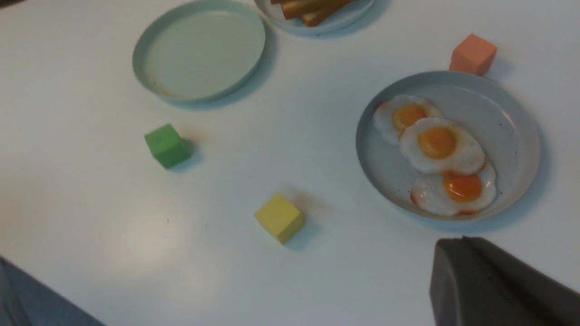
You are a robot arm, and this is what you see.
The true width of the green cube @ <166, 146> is 0.04 meters.
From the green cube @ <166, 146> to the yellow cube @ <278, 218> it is 0.17 meters.
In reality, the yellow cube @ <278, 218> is 0.05 meters wide.
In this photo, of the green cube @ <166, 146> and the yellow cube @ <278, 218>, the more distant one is the green cube.
